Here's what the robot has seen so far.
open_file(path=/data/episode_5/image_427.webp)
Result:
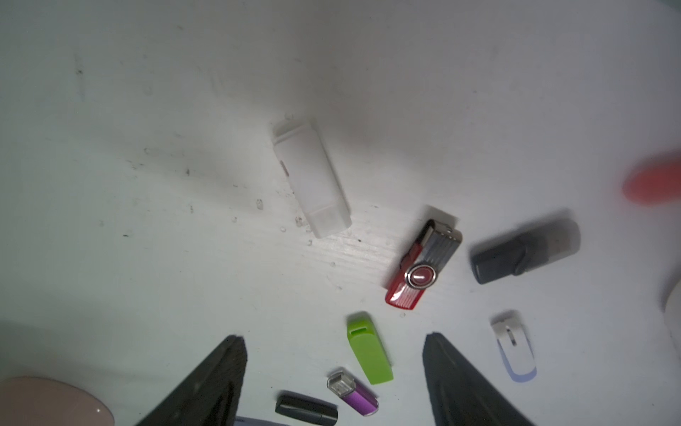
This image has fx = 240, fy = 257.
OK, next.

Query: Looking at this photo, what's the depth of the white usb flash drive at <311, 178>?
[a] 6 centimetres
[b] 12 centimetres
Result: [b] 12 centimetres
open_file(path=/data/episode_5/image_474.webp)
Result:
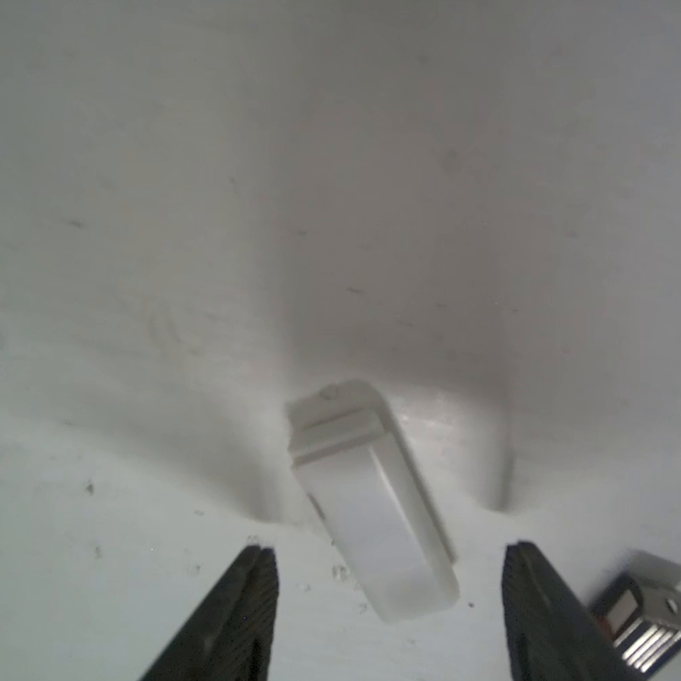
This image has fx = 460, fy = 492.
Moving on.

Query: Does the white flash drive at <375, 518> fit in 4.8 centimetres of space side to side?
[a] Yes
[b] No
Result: [a] Yes
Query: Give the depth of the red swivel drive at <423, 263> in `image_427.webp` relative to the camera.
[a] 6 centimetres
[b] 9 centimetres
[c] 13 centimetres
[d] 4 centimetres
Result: [c] 13 centimetres
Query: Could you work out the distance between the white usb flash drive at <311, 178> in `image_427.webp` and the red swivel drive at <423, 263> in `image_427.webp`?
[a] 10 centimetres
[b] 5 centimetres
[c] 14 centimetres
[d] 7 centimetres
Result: [d] 7 centimetres
